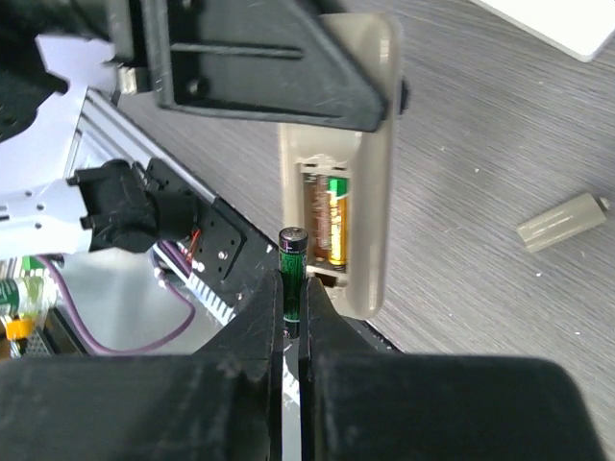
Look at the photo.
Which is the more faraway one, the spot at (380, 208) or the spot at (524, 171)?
The spot at (524, 171).

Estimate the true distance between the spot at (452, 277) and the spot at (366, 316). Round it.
19 centimetres.

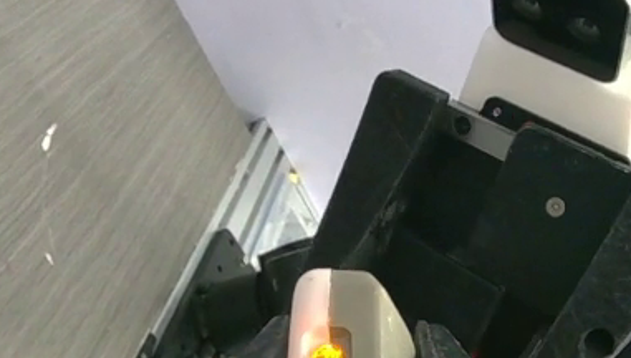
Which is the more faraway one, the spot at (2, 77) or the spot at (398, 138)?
The spot at (2, 77).

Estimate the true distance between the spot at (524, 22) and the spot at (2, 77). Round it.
39 centimetres.

